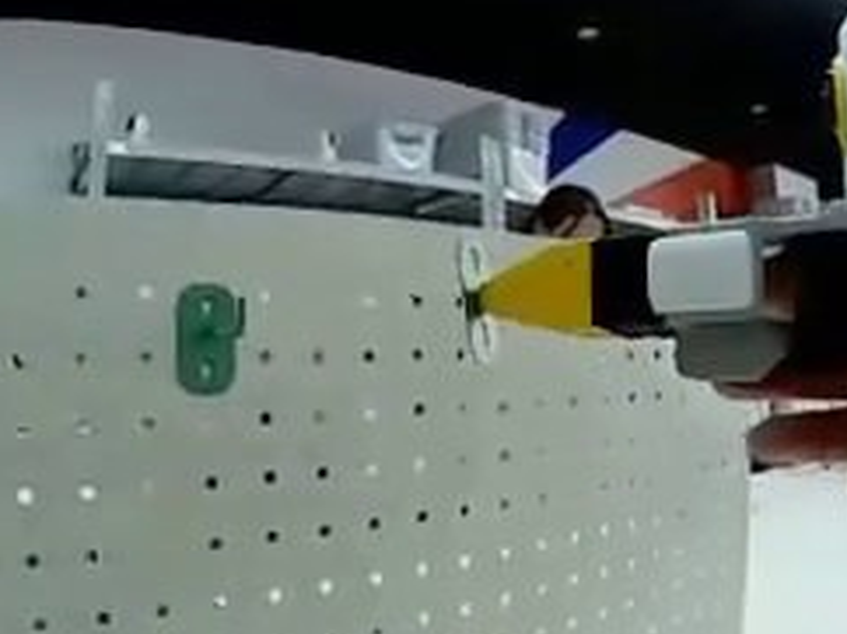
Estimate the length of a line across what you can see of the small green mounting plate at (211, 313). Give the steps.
Real span ≈ 4.4 cm
Opposite edges: (210, 285), (210, 394)
Span in the image = 394 − 285 = 109 px
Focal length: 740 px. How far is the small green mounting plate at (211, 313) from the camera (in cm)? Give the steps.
Distance from the camera = focal length × real span / span in the image = 740 × 4.4 / 109 = 29.9 cm
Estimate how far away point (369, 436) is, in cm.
33.6
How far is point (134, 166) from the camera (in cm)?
217.4
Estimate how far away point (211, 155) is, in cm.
227.5
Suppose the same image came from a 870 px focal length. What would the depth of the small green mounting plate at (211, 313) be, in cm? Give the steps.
Distance from the camera = focal length × real span / span in the image = 870 × 4.4 / 109 = 35.1 cm
